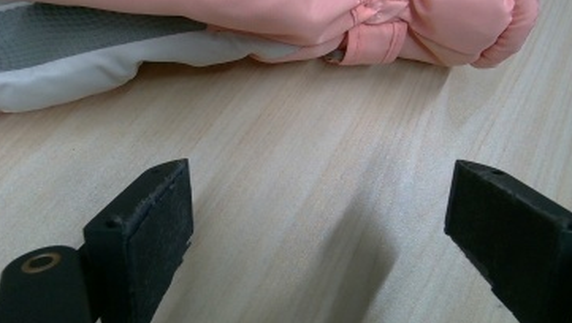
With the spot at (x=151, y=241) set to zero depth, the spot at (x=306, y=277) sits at 41 mm.
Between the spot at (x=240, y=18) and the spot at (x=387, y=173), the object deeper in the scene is the spot at (x=387, y=173).
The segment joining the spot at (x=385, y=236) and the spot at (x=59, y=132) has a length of 113 mm.
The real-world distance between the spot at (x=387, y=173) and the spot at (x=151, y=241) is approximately 86 mm.
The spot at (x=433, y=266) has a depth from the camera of 118 mm.
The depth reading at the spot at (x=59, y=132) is 111 mm.
